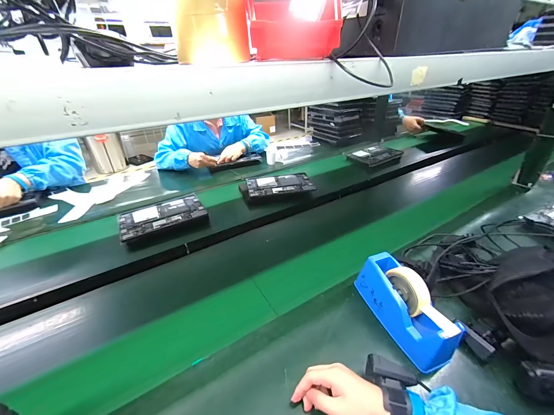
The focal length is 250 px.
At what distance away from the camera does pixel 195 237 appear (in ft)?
2.640

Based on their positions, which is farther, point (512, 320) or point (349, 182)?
point (349, 182)

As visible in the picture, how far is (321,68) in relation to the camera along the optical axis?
0.314 meters

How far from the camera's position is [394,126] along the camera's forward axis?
164.2 cm

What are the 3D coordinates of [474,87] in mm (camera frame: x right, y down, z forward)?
(1483, -900, 1873)

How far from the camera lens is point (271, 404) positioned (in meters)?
0.396

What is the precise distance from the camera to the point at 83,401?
0.389m

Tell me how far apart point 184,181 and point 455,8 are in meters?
1.107

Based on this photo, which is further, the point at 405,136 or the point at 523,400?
the point at 405,136

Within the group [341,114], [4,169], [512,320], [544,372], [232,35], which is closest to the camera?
[232,35]

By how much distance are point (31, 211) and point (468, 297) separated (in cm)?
134.3

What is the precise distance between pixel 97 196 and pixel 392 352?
1.094 metres

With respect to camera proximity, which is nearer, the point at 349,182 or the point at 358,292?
the point at 358,292

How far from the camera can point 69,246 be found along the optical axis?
761 mm

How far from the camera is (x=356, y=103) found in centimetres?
136.8

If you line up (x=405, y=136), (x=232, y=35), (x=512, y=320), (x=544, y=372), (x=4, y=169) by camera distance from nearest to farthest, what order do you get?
(x=232, y=35)
(x=544, y=372)
(x=512, y=320)
(x=4, y=169)
(x=405, y=136)

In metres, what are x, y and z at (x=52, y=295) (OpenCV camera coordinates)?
(-0.532, 0.209, 0.590)

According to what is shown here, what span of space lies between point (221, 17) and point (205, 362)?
0.522 metres

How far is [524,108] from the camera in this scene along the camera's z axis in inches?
59.78

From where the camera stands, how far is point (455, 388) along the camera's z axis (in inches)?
16.53

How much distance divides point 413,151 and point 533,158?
62.3cm

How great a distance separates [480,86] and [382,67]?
2.081 metres

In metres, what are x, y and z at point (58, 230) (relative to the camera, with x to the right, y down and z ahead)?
(-0.700, 0.075, 0.800)
